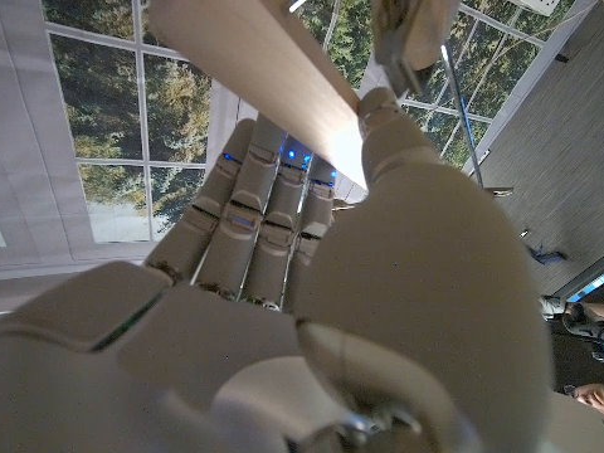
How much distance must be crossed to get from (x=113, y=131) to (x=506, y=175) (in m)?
2.146

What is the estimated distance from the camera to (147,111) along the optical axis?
1.688ft

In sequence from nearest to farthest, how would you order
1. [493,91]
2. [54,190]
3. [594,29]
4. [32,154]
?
[32,154] → [54,190] → [493,91] → [594,29]

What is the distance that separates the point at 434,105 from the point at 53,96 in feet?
2.810

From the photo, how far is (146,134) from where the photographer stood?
537 millimetres

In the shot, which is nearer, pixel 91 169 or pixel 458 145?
pixel 91 169

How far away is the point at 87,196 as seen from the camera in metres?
0.566

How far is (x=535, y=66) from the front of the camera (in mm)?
839

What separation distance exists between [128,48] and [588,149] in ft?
6.793

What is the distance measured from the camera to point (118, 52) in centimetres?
44.6

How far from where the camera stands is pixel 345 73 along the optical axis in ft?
2.059

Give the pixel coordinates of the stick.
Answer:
(271,81)

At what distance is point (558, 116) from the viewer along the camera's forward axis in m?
1.616

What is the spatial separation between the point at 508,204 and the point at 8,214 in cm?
232.5

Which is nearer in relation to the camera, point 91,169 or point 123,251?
point 91,169

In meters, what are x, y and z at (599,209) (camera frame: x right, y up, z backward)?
(1.530, 0.078, -1.491)

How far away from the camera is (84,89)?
1.502 ft

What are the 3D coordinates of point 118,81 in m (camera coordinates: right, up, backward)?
(-0.307, 0.224, -0.468)
